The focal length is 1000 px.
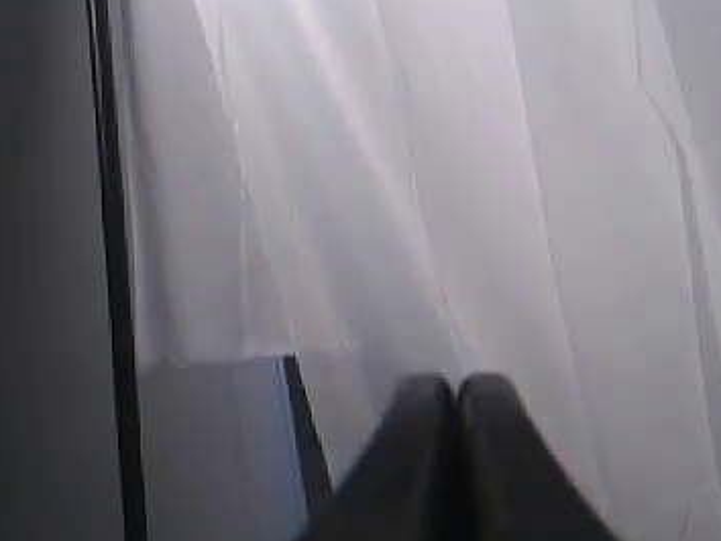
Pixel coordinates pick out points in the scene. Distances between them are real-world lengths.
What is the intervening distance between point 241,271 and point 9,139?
0.298 meters

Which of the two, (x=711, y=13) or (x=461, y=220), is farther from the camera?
(x=461, y=220)

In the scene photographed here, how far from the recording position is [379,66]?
0.900 metres

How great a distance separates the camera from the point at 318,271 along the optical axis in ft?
3.165

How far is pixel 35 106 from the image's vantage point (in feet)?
3.520

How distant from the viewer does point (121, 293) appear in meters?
0.932

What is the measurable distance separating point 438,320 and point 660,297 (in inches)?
7.75

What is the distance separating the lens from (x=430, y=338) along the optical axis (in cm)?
90.6

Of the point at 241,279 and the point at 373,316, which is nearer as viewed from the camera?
the point at 373,316

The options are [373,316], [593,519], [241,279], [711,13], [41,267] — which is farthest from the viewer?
[41,267]

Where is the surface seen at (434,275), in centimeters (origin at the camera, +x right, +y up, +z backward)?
(6.6, -0.5, -89.5)

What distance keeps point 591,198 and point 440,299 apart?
163 millimetres

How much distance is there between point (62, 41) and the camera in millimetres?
1059

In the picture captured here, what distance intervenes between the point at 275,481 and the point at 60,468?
0.771 ft

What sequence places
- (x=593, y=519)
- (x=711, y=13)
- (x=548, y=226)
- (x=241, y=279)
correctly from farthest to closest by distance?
(x=241, y=279)
(x=548, y=226)
(x=711, y=13)
(x=593, y=519)

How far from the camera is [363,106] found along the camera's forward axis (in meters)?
0.911

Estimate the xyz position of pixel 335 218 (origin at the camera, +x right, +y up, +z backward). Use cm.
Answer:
(-2.4, 4.9, -94.3)

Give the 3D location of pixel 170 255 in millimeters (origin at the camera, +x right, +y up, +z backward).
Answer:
(-184, 16, -1000)

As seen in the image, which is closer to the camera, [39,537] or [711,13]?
[711,13]

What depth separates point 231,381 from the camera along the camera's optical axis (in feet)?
3.429

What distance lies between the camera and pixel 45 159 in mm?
1079

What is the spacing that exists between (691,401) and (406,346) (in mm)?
255

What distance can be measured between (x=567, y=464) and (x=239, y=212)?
0.392 m
